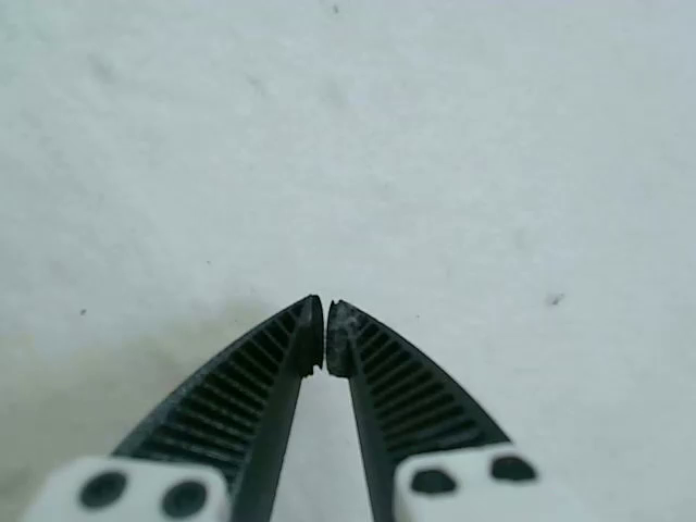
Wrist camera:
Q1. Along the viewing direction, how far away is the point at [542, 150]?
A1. Approx. 18.0 cm.

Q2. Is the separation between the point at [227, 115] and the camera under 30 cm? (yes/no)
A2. Yes.

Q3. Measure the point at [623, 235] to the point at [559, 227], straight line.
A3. Approx. 2.7 cm.

